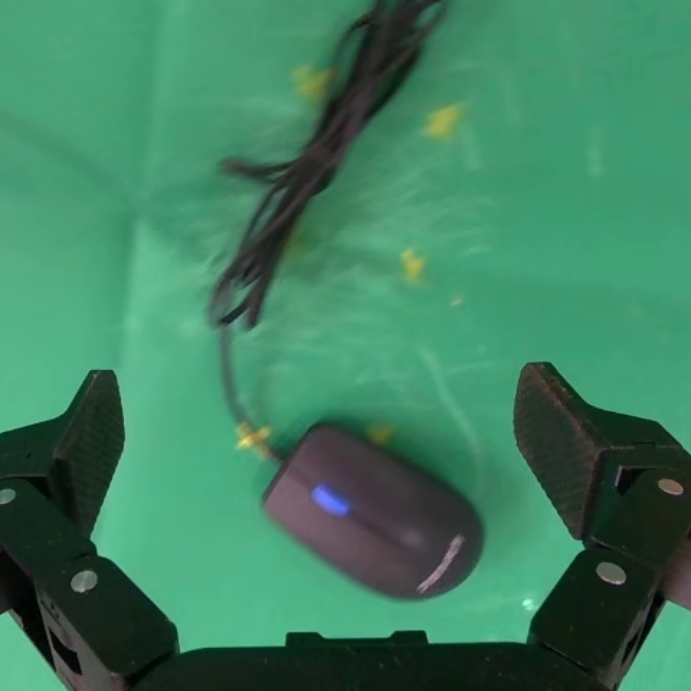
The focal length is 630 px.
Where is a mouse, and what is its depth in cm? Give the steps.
Location: (386, 521)
Edges: (284, 462), (469, 573)
Span in pixels = √((469 − 284)² + (573 − 462)²) = 216 px
Real span ≈ 10.6 cm
Distance from the camera = focal length × real span ÷ span in pixels = 630 × 10.6 ÷ 216 = 30.9 cm
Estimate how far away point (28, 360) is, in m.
0.264
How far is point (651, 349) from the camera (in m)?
0.305
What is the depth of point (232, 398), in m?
0.283
